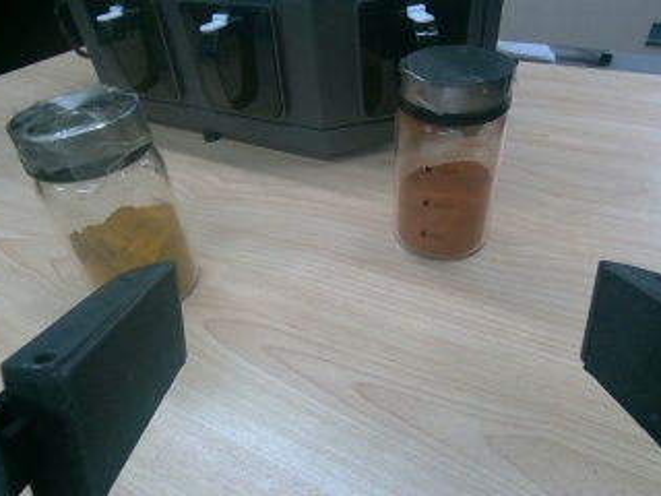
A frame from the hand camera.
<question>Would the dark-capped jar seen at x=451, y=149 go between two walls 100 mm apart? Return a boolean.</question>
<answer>true</answer>
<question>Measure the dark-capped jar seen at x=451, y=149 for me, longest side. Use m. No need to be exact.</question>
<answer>about 0.11 m</answer>
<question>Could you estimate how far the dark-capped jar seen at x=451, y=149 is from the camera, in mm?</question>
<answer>about 217 mm</answer>
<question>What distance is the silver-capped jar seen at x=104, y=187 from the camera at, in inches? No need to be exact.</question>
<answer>about 8 in</answer>
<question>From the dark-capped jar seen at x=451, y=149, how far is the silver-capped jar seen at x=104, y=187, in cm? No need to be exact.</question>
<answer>about 16 cm</answer>
